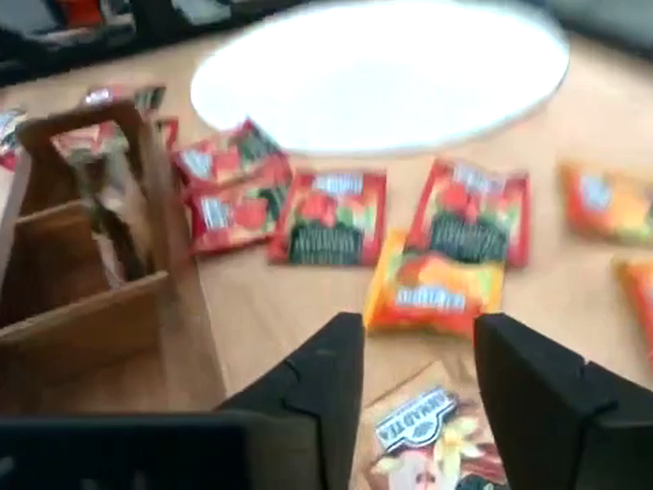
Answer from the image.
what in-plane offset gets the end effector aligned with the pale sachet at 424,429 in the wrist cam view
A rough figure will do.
0.01 m to the right; 0.07 m down.
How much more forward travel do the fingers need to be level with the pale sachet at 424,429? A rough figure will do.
0.04 m.
